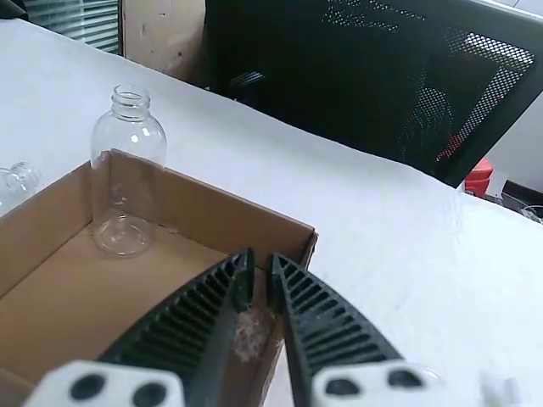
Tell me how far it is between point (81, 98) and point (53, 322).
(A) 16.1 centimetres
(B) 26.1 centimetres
B
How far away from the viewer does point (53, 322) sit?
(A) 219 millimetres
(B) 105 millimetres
A
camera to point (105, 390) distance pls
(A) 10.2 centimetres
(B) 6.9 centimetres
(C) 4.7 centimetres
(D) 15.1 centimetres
B
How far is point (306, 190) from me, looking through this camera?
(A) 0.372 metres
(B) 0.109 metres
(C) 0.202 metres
A
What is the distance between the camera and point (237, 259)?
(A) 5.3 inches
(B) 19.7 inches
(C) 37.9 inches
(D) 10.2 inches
A
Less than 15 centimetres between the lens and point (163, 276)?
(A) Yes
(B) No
B
